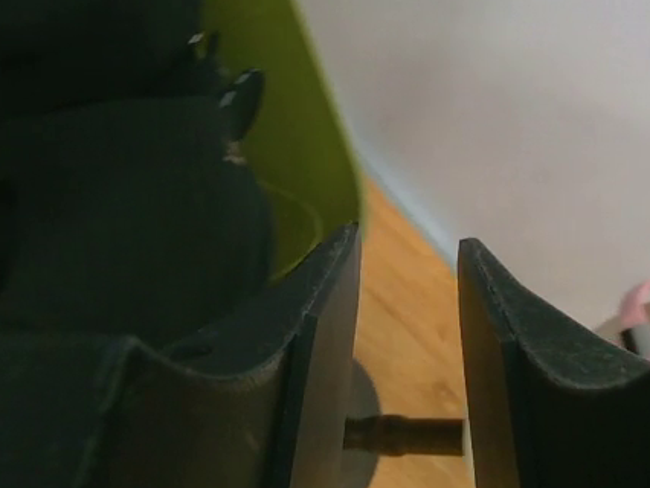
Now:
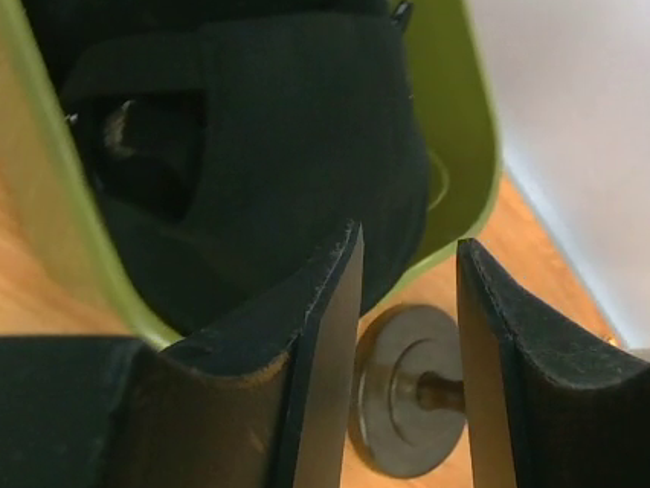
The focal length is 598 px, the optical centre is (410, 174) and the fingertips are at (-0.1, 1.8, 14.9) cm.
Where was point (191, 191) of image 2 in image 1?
[12, 271]
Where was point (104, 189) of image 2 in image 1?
out of view
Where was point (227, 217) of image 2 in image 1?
[46, 292]
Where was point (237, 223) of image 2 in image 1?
[57, 296]
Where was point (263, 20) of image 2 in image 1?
[67, 112]
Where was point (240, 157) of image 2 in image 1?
[54, 236]
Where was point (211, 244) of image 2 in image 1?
[34, 318]
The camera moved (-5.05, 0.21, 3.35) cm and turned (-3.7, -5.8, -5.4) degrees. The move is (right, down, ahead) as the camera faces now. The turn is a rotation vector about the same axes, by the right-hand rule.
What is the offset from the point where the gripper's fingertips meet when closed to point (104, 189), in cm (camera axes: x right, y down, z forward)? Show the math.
Same point in image 1: out of view, so can't triangulate
Estimated depth ≈ 21.8 cm
Right of the camera ≈ -11.3 cm
Down from the camera ≈ 0.6 cm
From the fingertips = (right, down, depth) - fingertips = (-11.3, 0.6, 21.8) - (-0.1, 1.8, 14.9) = (-11.2, -1.2, 6.9) cm
Is that point where the fingertips would close? no
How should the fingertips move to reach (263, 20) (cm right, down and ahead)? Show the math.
Same point in image 1: (67, 112)
Lens distortion: small
Without the rotation = (67, 112) rotated by (3.7, 5.8, 5.4) degrees = (149, 49)
Shift in x = 149 - 263 = -114 px
Pixels from centre = 149 - 410 = -261 px
Depth = (focal length × move right - pixels from centre × move ahead) / shift = (598 × (-5.05) - (-261) × 3.35) / (-114) = (-3019.9 - (-874.35)) / (-114) = -2145.55 / (-114) = 18.8 cm
Right of the camera = (x - centre x) × depth / focal length = (263 - 410) × 18.8 / 598 = -4.6 cm
Down from the camera = (y - centre y) × depth / focal length = (20 - 174) × 18.8 / 598 = -4.8 cm
From the fingertips = (right, down, depth) - fingertips = (-4.6, -4.8, 18.8) - (-0.1, 1.8, 14.9) = (-4.5, -6.6, 3.9) cm
Is that point where the fingertips would close? no
